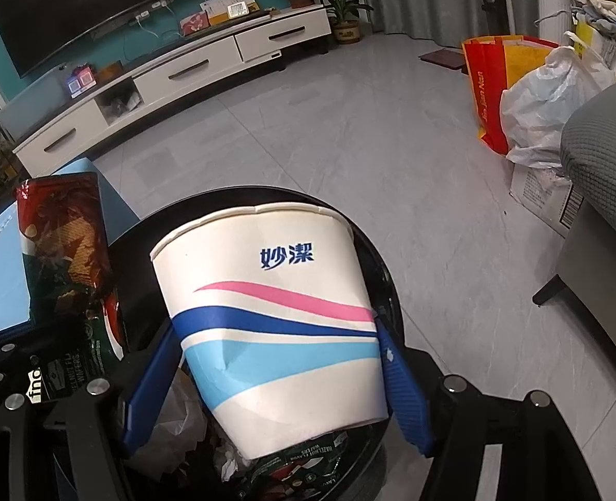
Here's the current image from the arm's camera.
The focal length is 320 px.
how far between the white paper cup located at column 274, row 318 and pixel column 493, row 381
Answer in m. roughly 0.543 meters
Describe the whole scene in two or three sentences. A gripper holds a white paper cup with pink and blue stripes above a round black bin that has some rubbish in it. Around it is a room with a grey tiled floor and a low white cabinet with dark handles along a teal wall. On the right, a red and yellow bag and a white plastic bag sit near a piece of grey furniture.
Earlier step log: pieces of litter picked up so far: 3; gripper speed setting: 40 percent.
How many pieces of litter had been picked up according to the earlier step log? The log says 3 pieces of litter had been picked up.
Between the white paper cup located at column 274, row 318 and pixel column 111, row 134, which is further from where the shot was taken? Pixel column 111, row 134 is the farther one.
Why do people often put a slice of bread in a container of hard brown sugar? The bread's moisture softens the hardened sugar.
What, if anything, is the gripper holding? It is holding a paper cup between its two blue-padded fingers.
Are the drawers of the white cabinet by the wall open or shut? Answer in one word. Shut
